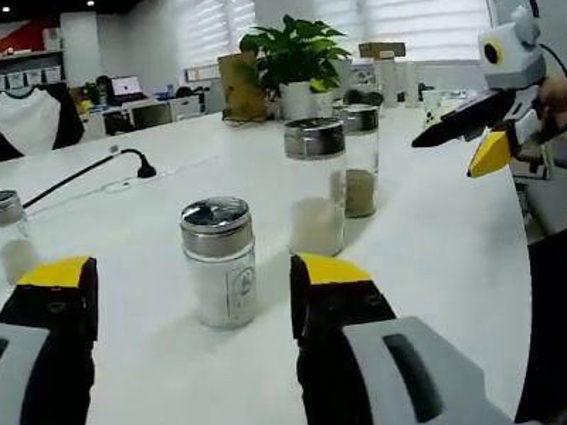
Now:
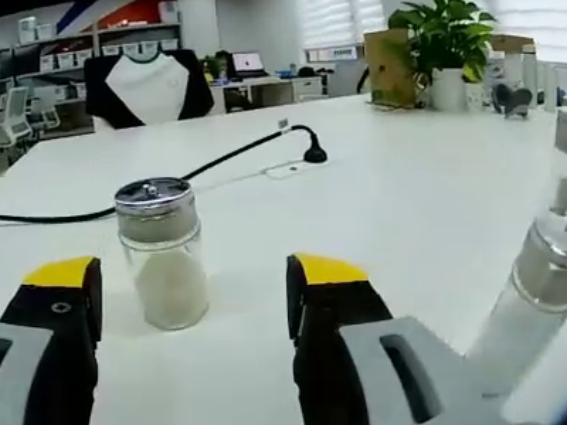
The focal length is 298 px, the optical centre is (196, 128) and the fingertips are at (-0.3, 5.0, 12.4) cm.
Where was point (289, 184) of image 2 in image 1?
[124, 197]
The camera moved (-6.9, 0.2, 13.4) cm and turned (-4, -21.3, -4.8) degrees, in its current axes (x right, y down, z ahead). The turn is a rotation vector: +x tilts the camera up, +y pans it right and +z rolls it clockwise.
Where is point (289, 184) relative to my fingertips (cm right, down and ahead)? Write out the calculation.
In image 1: (124, 197)
Lens distortion: too large to triangulate
Depth ~ 36.0 cm
Right of the camera ~ 11.8 cm
Down from the camera ~ 7.2 cm
From the fingertips = (right, down, depth) - fingertips = (11.8, 7.2, 36.0) - (-0.3, 5.0, 12.4) = (12.1, 2.2, 23.6) cm
Would closing now pinch that exact spot? no
